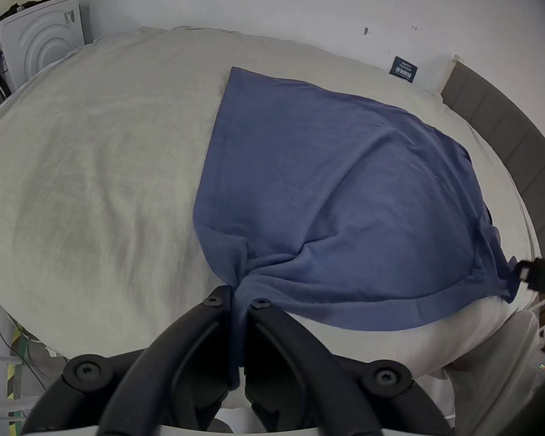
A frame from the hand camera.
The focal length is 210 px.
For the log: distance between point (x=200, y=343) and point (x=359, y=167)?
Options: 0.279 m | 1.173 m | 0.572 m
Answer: 0.279 m
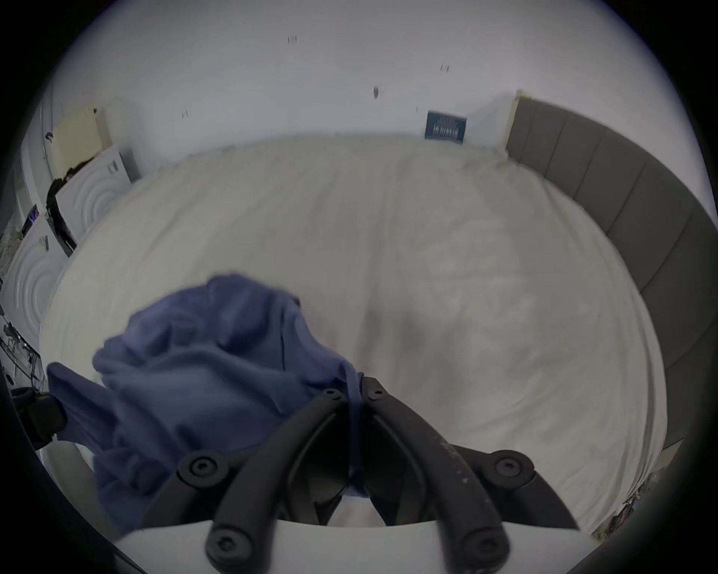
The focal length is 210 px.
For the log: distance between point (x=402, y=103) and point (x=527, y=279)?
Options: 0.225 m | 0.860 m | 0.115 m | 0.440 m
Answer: 0.860 m
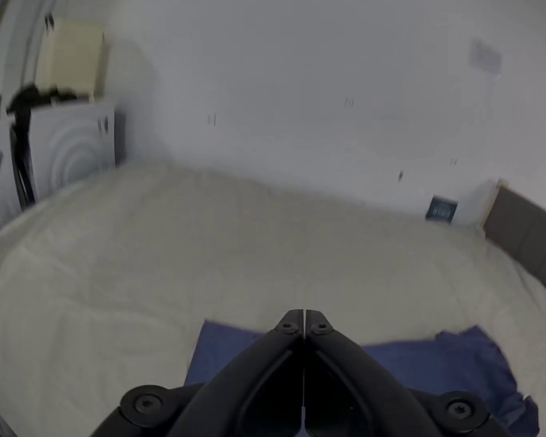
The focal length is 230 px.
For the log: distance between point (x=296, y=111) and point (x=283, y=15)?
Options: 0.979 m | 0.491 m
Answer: 0.491 m
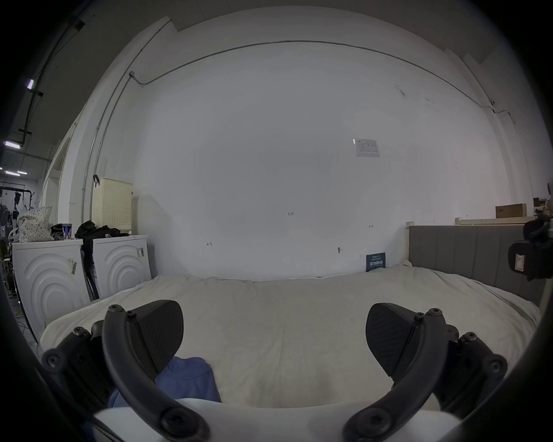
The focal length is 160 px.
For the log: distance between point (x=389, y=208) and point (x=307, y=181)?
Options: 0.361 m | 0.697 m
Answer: 0.697 m
